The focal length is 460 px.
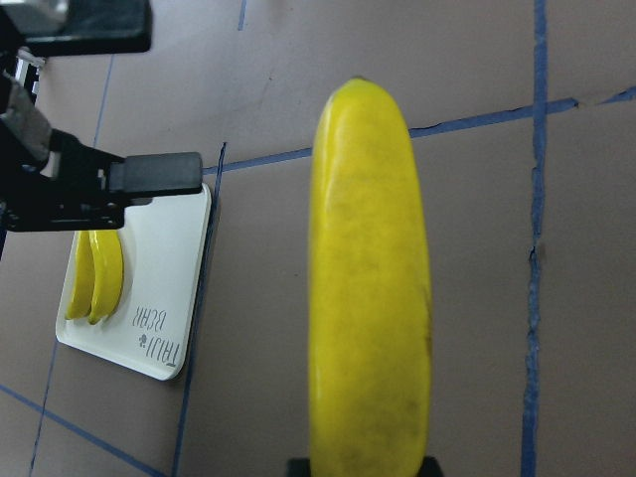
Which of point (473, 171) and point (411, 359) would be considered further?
point (473, 171)

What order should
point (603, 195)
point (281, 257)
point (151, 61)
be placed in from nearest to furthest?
point (603, 195) → point (281, 257) → point (151, 61)

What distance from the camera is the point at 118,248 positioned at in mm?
729

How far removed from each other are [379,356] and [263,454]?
41.1 centimetres

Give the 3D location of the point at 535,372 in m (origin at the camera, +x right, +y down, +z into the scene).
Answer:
(0.155, 0.097, 0.331)

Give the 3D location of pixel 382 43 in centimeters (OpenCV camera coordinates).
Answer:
(6.6, -20.3, 48.1)

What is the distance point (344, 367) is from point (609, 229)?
0.929 feet

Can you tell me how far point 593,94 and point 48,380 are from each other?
0.90m

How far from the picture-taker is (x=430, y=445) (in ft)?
1.20

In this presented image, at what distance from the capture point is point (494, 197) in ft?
1.23

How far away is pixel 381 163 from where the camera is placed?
0.422ft

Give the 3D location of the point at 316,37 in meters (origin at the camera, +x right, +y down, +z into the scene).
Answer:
(-0.003, -0.238, 0.548)

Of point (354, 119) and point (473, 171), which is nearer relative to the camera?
point (354, 119)

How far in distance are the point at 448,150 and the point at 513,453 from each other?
0.810 feet

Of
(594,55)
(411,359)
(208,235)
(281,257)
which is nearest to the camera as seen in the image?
(411,359)

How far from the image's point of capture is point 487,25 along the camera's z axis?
1.342ft

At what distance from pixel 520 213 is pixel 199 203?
1.374 feet

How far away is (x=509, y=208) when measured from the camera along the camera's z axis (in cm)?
36.5

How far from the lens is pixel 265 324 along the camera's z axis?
0.51 m

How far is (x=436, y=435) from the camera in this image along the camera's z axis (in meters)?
0.37

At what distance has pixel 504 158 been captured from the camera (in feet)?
1.23

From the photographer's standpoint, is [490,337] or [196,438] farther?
[196,438]

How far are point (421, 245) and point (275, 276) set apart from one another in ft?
1.30
